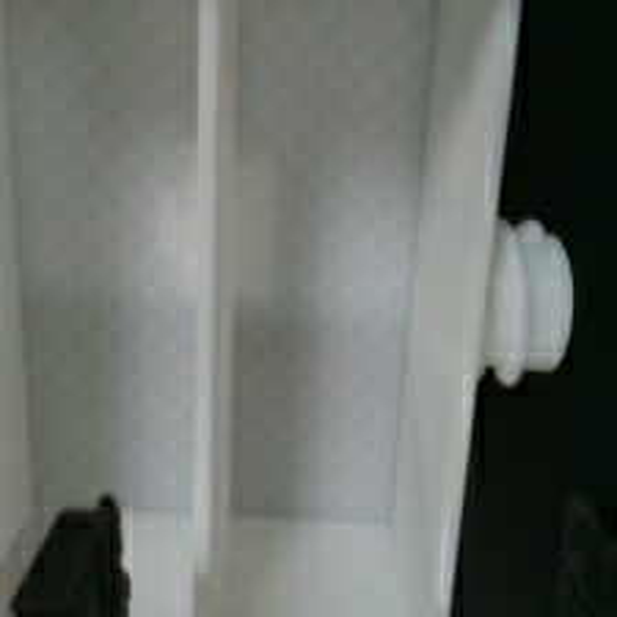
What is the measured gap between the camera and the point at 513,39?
0.094m

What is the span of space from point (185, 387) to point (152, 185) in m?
0.038

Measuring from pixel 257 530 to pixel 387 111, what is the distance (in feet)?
0.294

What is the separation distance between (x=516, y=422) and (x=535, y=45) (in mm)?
72

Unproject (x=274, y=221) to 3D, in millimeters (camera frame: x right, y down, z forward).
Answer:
(-12, -15, 137)

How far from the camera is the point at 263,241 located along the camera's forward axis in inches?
5.43

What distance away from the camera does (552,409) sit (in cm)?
15.6

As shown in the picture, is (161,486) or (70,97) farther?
(161,486)

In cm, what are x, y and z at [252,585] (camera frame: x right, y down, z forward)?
(-1.9, 5.0, 13.6)

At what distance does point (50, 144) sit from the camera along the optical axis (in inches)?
5.08

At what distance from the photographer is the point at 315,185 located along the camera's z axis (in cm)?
13.6

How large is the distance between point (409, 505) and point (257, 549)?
5.1 cm

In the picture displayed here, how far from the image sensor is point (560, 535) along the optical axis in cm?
16.5

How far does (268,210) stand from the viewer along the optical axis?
0.137 metres

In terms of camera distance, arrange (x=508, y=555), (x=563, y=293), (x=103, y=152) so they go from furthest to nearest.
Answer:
1. (x=508, y=555)
2. (x=103, y=152)
3. (x=563, y=293)

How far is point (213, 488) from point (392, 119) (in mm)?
80

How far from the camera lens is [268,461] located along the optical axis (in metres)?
0.150

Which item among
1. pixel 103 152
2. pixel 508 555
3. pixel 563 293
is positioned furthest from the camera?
pixel 508 555

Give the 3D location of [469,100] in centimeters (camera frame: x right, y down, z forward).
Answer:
(3.8, -2.8, 10.7)

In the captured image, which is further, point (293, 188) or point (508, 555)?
point (508, 555)

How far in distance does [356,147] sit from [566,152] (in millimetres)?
68

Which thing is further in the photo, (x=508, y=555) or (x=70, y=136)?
(x=508, y=555)

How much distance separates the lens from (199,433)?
10.3 cm
